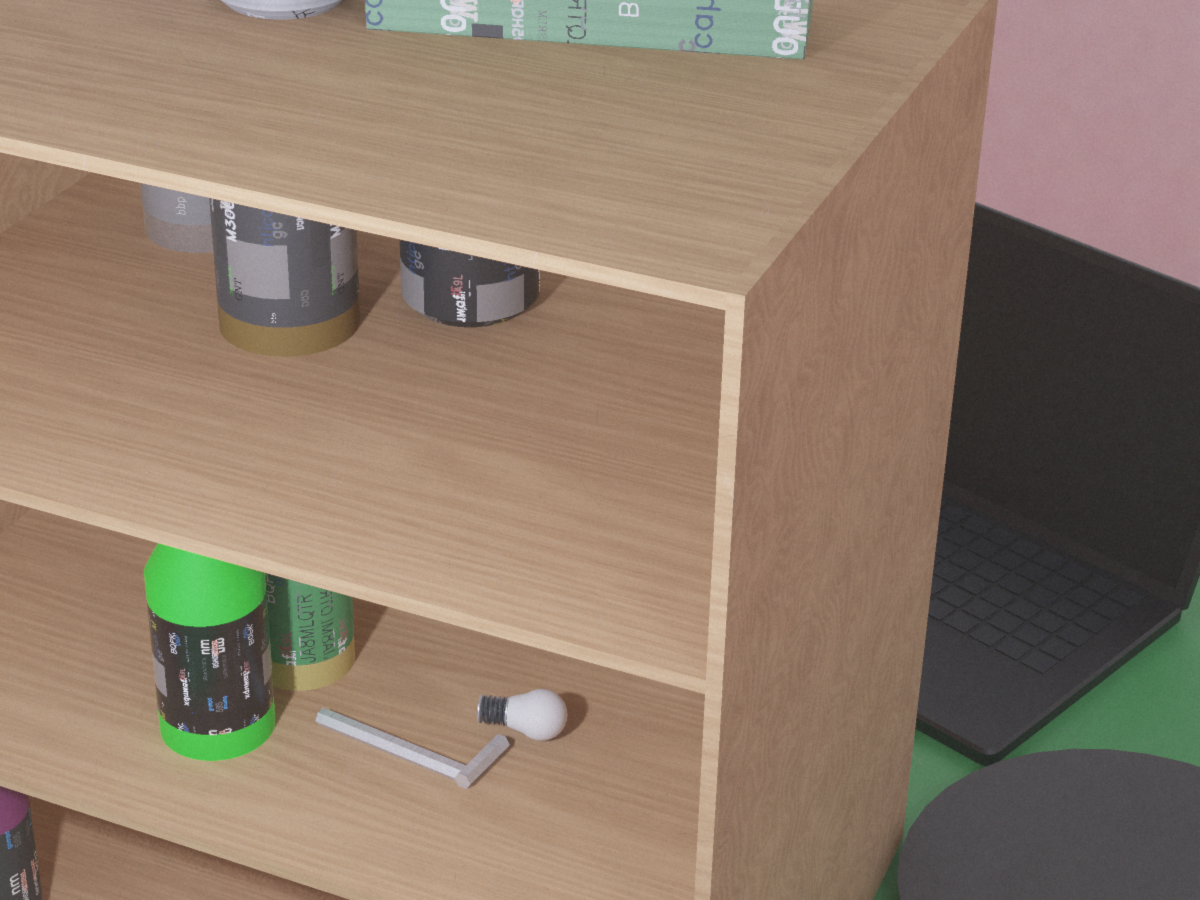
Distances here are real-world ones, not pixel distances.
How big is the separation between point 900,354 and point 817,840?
233 mm

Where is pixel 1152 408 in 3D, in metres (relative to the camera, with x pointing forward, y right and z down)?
(1.452, 0.345, -0.026)

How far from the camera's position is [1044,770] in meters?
1.305

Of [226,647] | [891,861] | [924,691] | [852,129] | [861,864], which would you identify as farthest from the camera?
[924,691]

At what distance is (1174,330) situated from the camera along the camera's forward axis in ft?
4.725

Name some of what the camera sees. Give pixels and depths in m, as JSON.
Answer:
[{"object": "hex key", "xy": [415, 751], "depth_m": 1.058}]

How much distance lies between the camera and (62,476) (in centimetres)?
96.6

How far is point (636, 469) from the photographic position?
979 mm

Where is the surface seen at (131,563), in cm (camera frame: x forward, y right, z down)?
(119.5, -24.0, 5.8)

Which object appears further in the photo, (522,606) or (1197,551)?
(1197,551)

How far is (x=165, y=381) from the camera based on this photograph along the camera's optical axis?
1.034m

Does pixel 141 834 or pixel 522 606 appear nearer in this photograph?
pixel 522 606

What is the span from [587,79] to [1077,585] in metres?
0.664

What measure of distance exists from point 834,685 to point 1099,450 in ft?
1.664

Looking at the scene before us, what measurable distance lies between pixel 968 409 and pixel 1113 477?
0.371ft

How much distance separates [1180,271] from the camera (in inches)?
143.06

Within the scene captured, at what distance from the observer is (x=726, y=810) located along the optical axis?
2.955 feet

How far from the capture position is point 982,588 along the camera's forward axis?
1.459m
